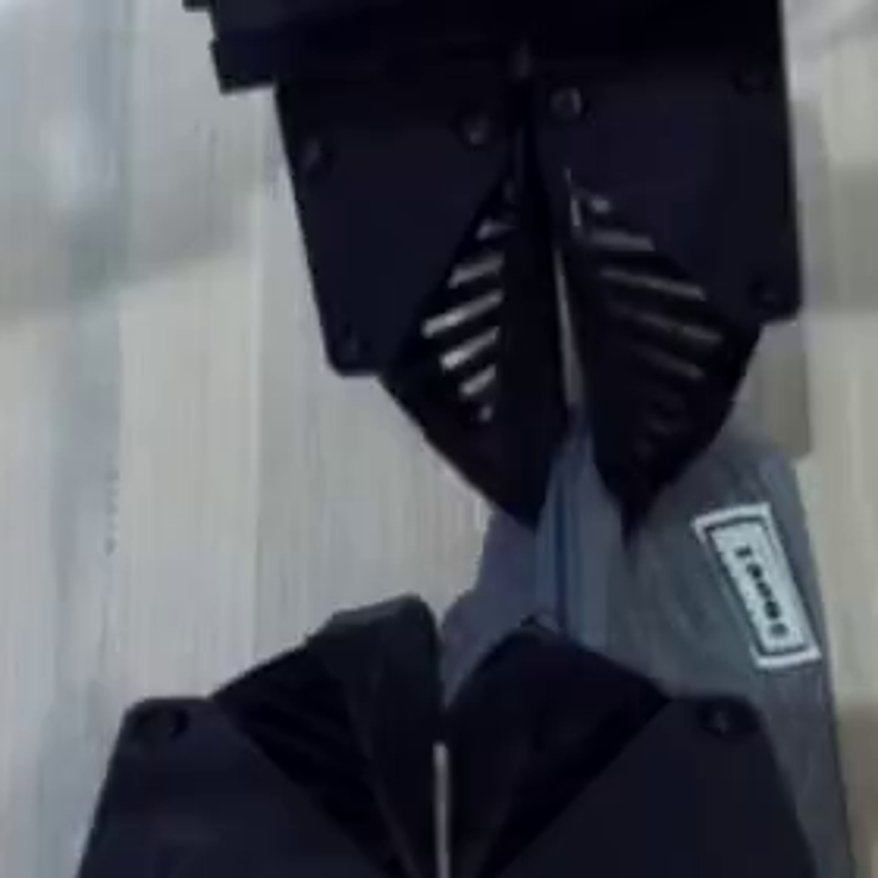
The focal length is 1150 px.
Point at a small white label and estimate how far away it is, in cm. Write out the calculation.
Pixel: (738, 531)
Endpoints: (730, 509), (793, 667)
Span in pixels = sqrt((793 - 730)**2 + (667 - 509)**2) = 170 px
True span ~ 3.6 cm
Depth = focal length * true span / span in pixels = 1150 * 3.6 / 170 = 24.4 cm
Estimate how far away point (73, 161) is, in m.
0.362
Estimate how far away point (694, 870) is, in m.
0.131
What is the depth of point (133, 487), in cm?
34.3
